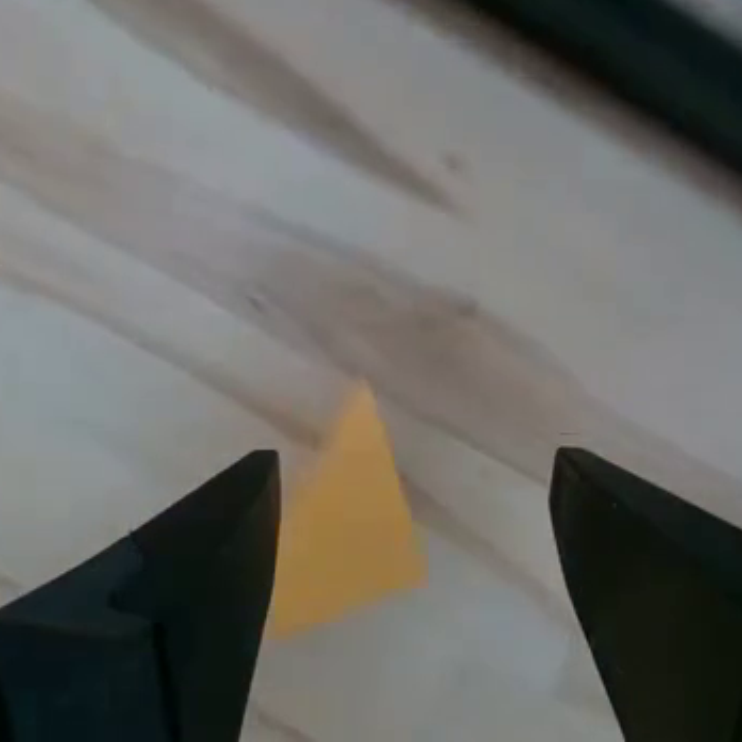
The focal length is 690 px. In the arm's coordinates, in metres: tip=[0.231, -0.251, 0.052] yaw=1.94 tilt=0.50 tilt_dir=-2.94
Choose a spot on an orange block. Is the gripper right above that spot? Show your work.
Orange block: pixel (344, 534)
Where the gripper would land: (377, 471)
Error right in the image ≈ -0.008 m
Error up in the image ≈ -0.015 m
Image right, in the arm's axes = (cos(yaw), sin(yaw)) = (cos(1.94), sin(1.94)) = (-0.361, 0.933)
Image up, in the arm's axes = (-sin(yaw), cos(yaw)) = (-0.933, -0.361)
Move = error right × image right + error up × image up = -0.008 × (-0.361, 0.933) + (-0.015) × (-0.933, -0.361) = (0.017, -0.002) m
Target = tip + move = (0.231, -0.251) + (0.017, -0.002) = (0.248, -0.253) m
Length of the move = √(0.017² + (-0.002)²) = 0.017 m
Lined up (within 0.02 m)? 0.017 < 0.02, so yes
